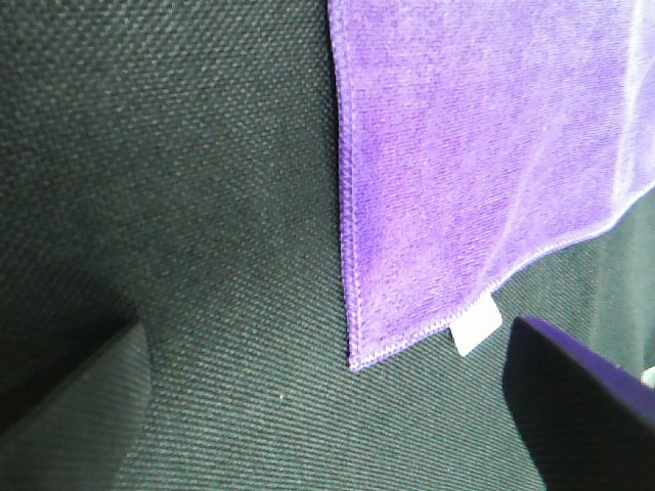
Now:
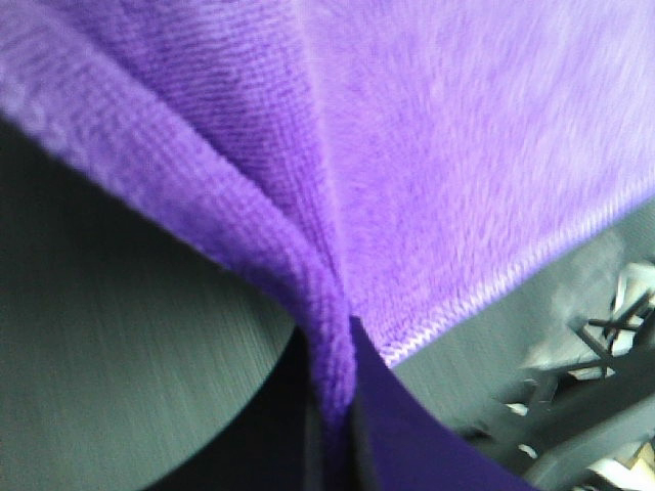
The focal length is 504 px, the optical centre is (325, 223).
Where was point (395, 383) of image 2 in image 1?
on the gripper
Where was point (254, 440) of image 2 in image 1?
on the gripper
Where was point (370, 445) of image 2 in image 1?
on the gripper
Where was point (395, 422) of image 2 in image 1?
on the gripper
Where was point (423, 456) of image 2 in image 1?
on the gripper
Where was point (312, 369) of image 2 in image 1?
on the gripper
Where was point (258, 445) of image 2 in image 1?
on the gripper
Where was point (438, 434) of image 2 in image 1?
on the gripper
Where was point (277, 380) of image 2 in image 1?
on the gripper
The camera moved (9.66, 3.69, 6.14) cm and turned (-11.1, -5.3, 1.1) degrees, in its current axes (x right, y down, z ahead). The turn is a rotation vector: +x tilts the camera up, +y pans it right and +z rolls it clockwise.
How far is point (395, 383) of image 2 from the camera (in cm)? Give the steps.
In image 1: it moves with the camera, so can't triangulate
Depth ≈ 8.8 cm
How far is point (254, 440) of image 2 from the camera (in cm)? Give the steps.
In image 1: it moves with the camera, so can't triangulate
Depth ≈ 7.0 cm
